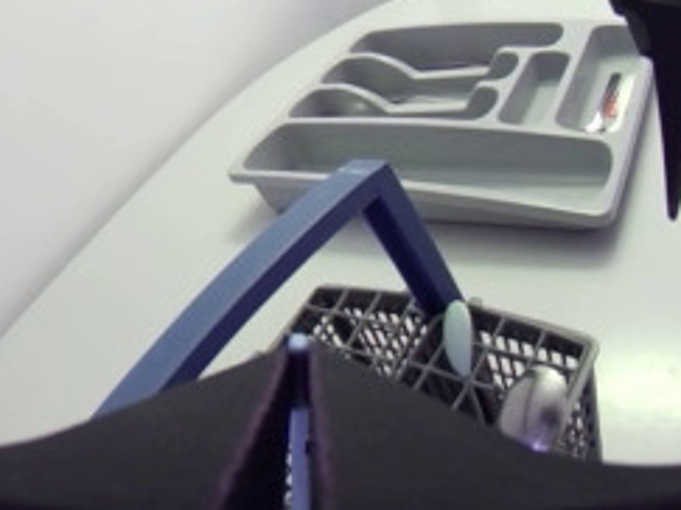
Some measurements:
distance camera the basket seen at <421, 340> Around 0.265 m
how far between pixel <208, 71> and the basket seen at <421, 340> Around 0.736 m
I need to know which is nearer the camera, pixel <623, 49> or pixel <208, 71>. Pixel <623, 49>
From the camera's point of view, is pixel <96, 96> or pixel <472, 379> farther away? Pixel <96, 96>
